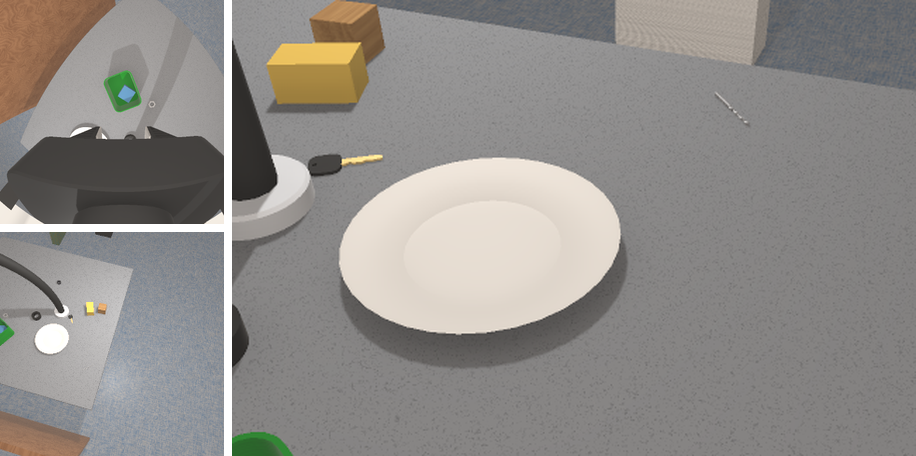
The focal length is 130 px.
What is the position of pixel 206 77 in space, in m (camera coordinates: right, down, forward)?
(0.416, -0.155, 0.446)

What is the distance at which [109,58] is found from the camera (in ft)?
1.55

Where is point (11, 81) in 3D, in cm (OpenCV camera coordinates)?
(-50.9, -15.0, 50.4)

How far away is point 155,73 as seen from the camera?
18.55 inches

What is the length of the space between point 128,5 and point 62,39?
1.390 ft

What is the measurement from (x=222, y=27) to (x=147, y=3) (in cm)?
136.4

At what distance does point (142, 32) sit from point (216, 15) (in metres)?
1.43

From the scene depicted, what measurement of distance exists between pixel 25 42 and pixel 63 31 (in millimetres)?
251

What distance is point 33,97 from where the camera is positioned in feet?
2.84

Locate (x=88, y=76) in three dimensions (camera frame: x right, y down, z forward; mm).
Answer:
(-96, -142, 501)

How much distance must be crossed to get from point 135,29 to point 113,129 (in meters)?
0.43

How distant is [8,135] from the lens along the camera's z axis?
1.61 metres

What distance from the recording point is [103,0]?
1.871 feet

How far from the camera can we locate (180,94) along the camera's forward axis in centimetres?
48.5

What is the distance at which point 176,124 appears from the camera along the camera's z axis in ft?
1.72

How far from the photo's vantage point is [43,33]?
0.46 metres

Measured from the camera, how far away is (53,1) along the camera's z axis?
0.34m
